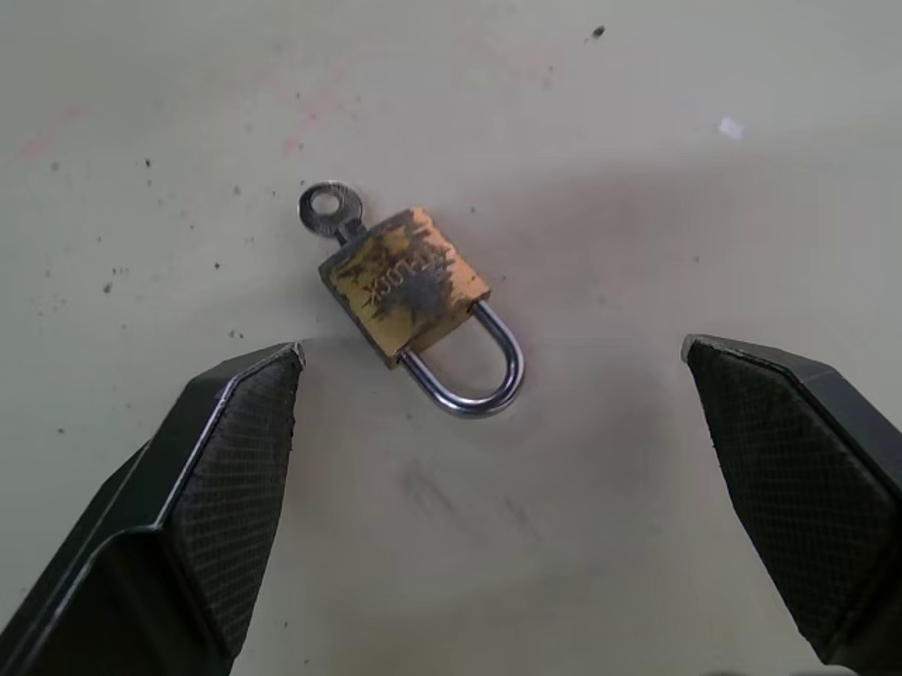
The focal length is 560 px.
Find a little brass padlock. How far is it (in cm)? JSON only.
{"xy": [396, 275], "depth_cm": 10.0}
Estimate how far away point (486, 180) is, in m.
0.121
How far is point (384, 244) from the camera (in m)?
0.102
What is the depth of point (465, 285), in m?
0.101
